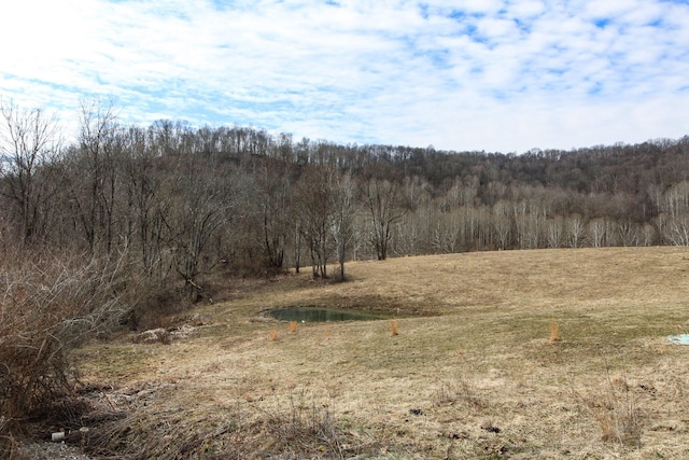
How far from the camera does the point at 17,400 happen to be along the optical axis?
6.21 metres

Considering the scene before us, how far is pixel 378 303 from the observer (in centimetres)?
2414

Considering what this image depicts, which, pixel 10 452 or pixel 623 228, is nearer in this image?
pixel 10 452

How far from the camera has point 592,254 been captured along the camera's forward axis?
29.8 metres

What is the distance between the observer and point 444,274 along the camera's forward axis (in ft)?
94.9

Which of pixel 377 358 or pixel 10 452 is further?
pixel 377 358

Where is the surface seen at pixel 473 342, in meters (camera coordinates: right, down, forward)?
(3.17, 2.76, 11.10)

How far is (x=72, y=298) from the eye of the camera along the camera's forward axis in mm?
6906

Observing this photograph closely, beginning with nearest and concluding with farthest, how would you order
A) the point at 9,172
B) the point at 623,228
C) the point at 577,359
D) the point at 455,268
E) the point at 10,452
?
1. the point at 10,452
2. the point at 577,359
3. the point at 9,172
4. the point at 455,268
5. the point at 623,228

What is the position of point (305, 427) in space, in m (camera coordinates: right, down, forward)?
(-0.53, 2.65, 6.07)

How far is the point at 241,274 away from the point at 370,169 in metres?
26.3

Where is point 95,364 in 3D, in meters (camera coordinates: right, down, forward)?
(-6.31, 3.41, 11.41)

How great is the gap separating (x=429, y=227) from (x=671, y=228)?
116 ft

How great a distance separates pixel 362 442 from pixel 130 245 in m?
18.1

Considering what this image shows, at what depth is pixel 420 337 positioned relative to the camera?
12.6m

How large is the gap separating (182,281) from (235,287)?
3.71 metres

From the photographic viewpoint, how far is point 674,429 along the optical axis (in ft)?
16.7

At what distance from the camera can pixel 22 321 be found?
6.00 metres

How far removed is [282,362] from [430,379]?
439cm

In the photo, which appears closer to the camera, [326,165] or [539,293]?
[539,293]

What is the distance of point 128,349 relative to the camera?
13.8 m

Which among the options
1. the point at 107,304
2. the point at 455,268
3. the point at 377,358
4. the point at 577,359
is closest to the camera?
the point at 107,304

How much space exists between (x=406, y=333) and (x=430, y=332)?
73 cm
